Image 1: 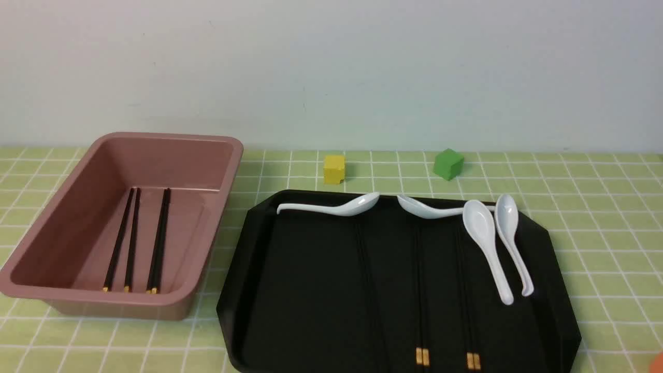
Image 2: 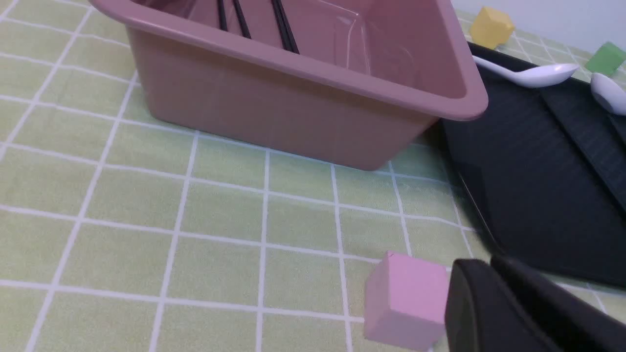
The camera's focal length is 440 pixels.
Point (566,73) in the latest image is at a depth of 49.9 cm.
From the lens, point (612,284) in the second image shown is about 32.4 cm away.
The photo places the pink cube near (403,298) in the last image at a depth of 22.0 cm.
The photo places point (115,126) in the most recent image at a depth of 27.6 cm.
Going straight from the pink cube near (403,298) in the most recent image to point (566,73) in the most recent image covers 40.9 cm.
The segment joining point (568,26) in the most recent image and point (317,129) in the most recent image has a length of 55.3 cm.
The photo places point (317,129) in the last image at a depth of 28.0 cm.
